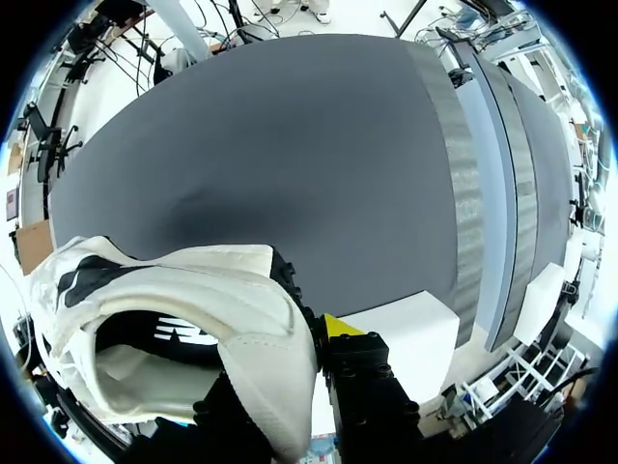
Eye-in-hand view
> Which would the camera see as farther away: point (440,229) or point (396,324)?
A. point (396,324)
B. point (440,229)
B.
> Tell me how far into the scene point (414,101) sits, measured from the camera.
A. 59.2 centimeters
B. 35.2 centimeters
B.
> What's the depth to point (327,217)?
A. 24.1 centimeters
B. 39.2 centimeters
B.
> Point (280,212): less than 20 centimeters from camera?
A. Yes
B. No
B.
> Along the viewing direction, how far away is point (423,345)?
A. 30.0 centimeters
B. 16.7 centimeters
A.
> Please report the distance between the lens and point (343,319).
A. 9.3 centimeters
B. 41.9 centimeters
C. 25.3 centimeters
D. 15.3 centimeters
B.
